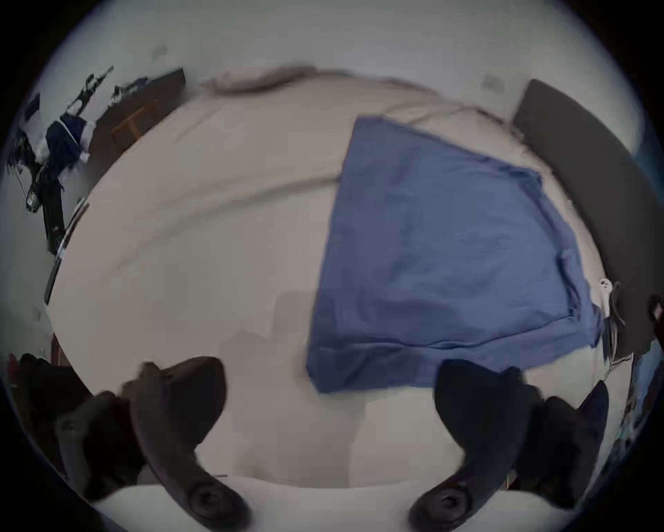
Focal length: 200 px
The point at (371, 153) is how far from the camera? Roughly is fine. Around 269mm.
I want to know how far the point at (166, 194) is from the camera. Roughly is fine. Around 232mm.
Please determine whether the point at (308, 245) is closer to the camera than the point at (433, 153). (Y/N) Y.
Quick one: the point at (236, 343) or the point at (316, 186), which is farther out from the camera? The point at (316, 186).
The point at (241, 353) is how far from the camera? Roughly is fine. Around 147mm.
